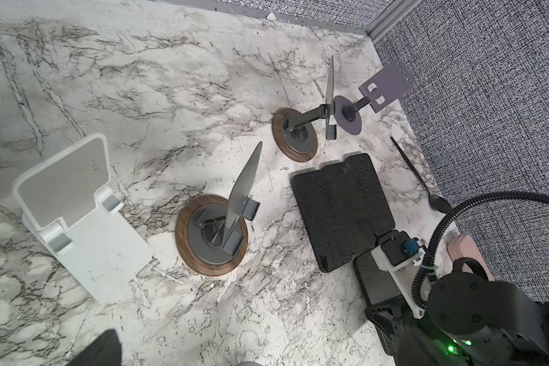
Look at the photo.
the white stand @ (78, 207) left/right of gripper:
Left
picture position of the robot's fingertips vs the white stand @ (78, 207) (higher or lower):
Lower
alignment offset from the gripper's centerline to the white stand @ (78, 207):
Left 15 cm / down 4 cm
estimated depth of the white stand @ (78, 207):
24 cm
